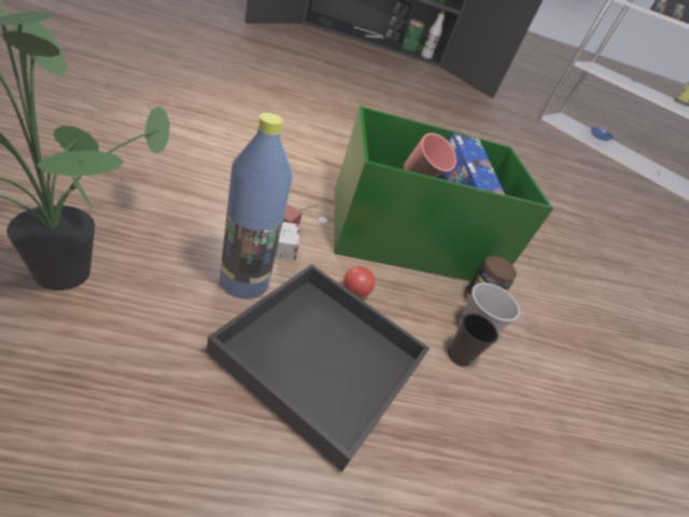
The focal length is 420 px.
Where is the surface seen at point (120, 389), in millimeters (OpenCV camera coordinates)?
(-296, 173, 553)

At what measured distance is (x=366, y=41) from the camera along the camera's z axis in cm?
223.5

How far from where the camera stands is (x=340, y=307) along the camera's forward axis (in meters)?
0.765

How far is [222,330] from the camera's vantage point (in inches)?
24.30

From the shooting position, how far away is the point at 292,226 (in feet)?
2.758

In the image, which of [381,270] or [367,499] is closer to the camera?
[367,499]

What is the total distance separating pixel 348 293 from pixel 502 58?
1.796 meters

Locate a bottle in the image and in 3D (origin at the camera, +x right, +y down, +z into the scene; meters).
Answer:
(255, 211), at (-0.128, -0.067, 0.603)

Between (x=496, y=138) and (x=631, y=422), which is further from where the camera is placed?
(x=496, y=138)

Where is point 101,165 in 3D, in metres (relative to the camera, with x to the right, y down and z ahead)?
(-0.276, -0.106, 0.476)

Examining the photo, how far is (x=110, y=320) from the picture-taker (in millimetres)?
624

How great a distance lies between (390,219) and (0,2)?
626mm

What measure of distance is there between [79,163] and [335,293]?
1.446 feet

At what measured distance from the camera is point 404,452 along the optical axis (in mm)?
594

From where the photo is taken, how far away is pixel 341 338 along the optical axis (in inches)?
28.04

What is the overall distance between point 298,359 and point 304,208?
41.1cm

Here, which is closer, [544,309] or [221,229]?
[221,229]

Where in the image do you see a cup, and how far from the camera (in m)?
(493, 305), 0.814 m

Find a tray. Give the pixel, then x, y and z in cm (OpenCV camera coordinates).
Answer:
(319, 361), at (-4.0, 16.3, 66.6)

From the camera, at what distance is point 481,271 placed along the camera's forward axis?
2.729 feet
